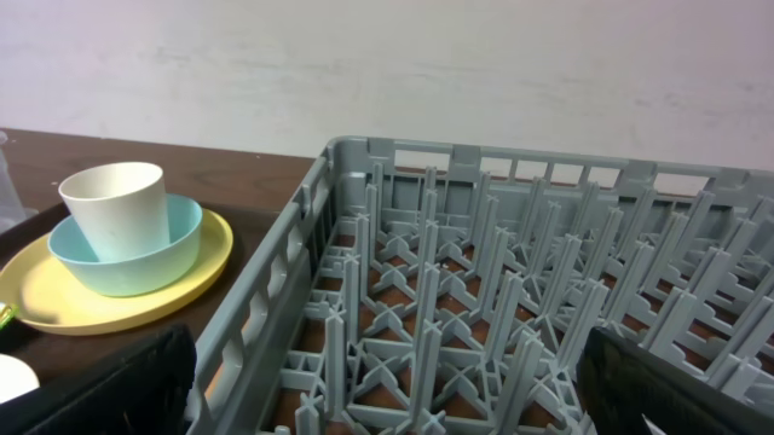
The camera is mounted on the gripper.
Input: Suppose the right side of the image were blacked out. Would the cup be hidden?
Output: no
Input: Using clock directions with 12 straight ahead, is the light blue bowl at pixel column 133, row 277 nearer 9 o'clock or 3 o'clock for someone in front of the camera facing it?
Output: 3 o'clock
